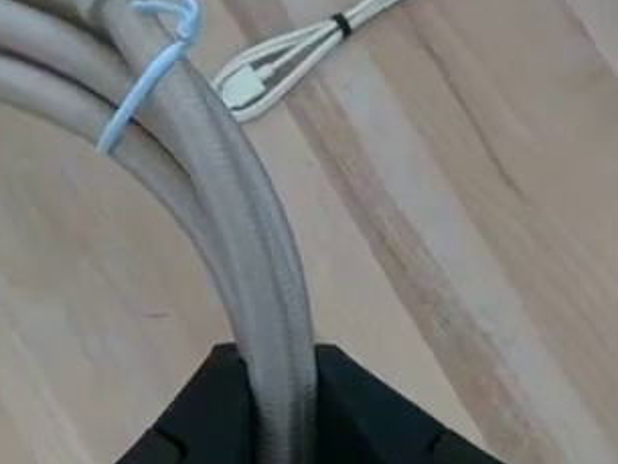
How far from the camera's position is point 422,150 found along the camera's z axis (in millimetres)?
321

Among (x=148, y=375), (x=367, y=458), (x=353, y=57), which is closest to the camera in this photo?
(x=367, y=458)

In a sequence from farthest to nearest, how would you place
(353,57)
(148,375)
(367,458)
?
(353,57)
(148,375)
(367,458)

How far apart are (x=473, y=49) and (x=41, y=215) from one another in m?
0.22

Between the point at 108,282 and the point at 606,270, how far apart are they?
9.07 inches

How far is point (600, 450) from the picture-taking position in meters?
0.31

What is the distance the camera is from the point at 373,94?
323mm

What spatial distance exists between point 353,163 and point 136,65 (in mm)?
238

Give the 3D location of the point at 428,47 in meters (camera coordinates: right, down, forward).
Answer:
(0.055, -0.088, 0.328)

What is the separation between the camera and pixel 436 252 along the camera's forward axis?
316 mm

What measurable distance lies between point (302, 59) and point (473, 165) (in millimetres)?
95

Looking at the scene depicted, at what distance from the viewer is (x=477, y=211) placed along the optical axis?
1.049 ft

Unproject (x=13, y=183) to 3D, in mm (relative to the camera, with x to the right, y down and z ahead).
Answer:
(-144, -24, 305)

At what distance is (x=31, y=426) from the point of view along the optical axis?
291 mm

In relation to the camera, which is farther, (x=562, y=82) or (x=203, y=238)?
(x=562, y=82)

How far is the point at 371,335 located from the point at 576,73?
157 mm

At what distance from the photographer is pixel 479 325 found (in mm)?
313

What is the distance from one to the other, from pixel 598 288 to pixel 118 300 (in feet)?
0.73

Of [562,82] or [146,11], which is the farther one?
[562,82]

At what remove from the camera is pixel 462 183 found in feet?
1.05

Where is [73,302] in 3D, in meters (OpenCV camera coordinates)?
(-0.112, 0.034, 0.300)

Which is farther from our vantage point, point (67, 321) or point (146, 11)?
point (67, 321)

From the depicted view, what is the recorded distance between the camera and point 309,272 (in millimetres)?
310
